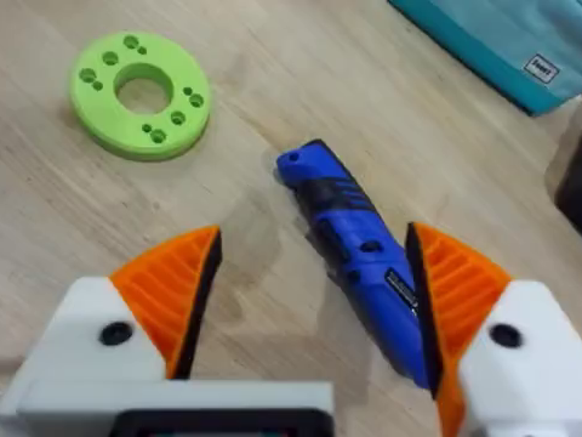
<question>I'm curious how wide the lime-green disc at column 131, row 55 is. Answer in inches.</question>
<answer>3.4 in</answer>
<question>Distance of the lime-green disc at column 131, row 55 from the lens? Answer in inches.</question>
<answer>11.7 in</answer>
